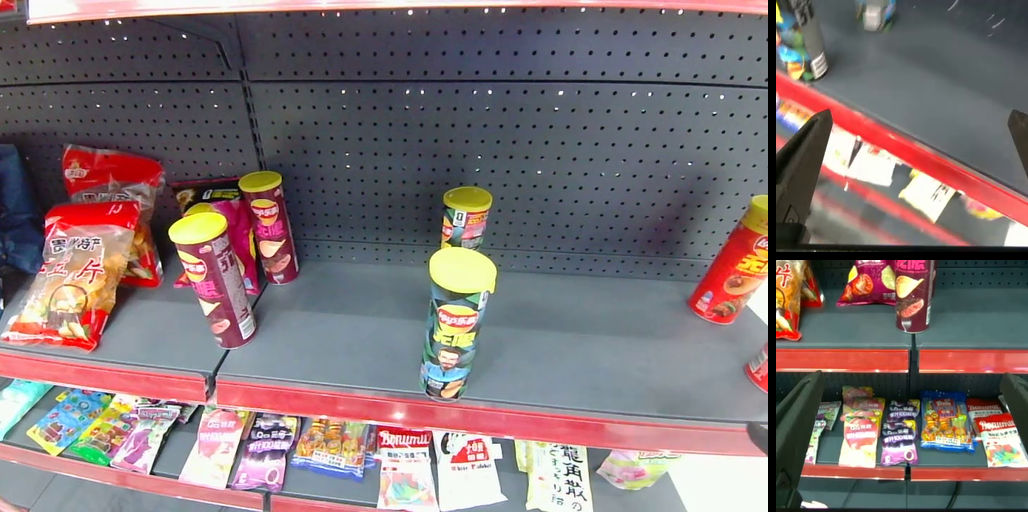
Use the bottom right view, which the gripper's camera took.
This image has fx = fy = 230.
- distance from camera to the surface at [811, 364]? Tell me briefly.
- That's 40.6cm.
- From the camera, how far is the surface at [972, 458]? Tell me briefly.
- 69.7cm from the camera.
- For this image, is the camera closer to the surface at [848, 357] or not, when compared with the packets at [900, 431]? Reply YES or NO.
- YES
